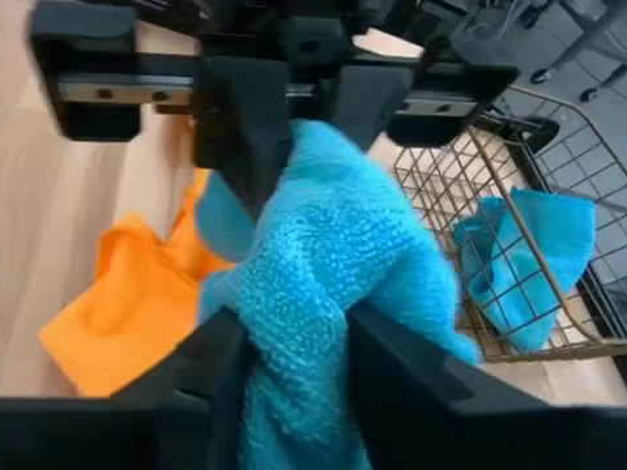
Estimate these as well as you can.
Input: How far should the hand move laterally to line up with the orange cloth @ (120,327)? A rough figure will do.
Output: 9 centimetres to the left.
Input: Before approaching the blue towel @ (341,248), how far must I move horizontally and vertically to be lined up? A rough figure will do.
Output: 1 centimetre to the right; 2 centimetres up.
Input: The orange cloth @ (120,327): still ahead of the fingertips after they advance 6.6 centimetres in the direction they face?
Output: Yep.
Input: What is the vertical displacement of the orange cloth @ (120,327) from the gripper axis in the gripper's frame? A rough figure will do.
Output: 8 centimetres down.
